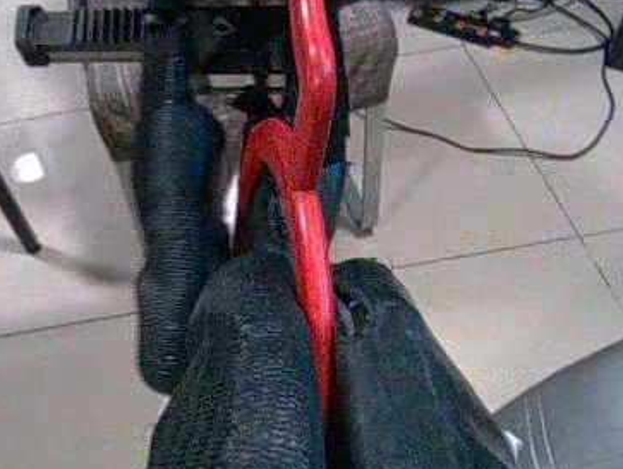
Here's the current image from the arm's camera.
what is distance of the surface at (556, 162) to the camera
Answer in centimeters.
125.5
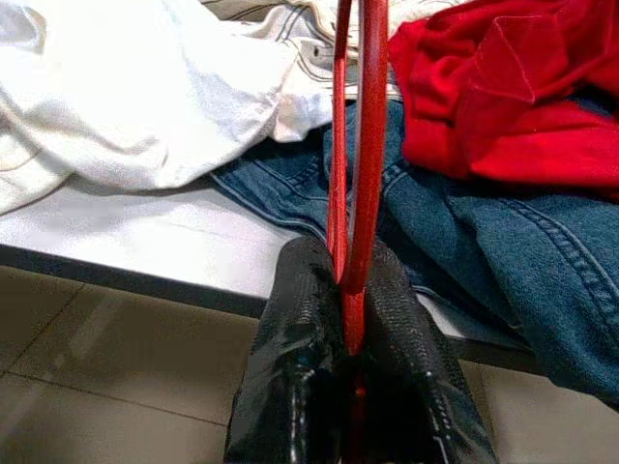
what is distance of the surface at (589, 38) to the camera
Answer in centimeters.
19.9
